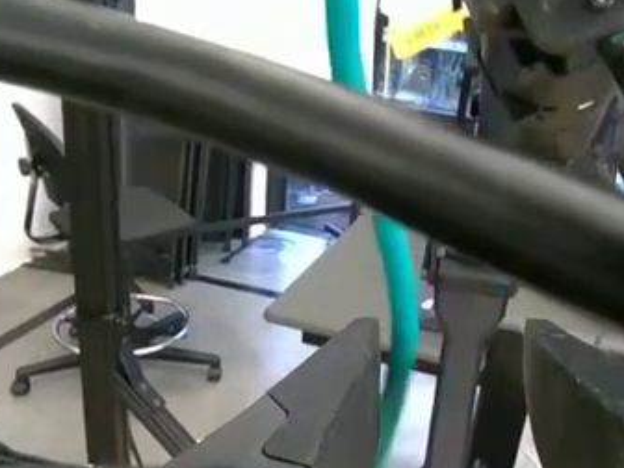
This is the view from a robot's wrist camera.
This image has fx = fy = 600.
**What's the distance from my viewpoint to the spot at 312,56?
a. 510 cm
b. 1342 cm
c. 827 cm
d. 314 cm**
d. 314 cm

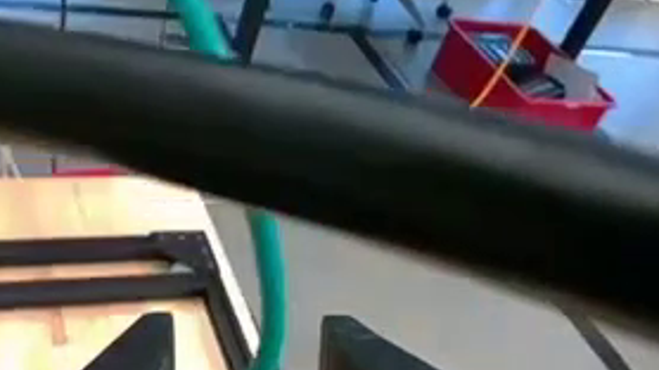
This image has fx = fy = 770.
**What's the distance from my viewpoint to the spot at 88,347?
a. 30 cm
b. 44 cm
c. 20 cm
d. 66 cm**
d. 66 cm

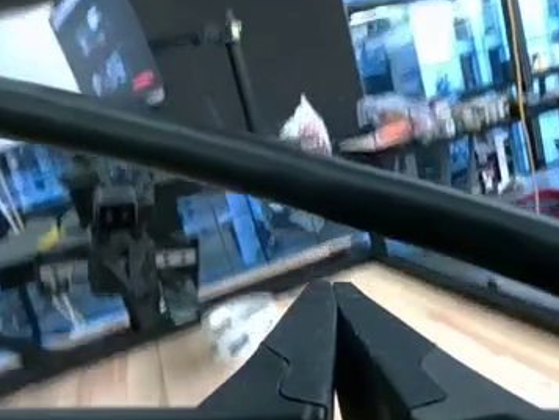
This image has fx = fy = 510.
**What's the distance from my viewpoint to the spot at 389,146?
a. 234 cm
b. 160 cm
c. 342 cm**
a. 234 cm

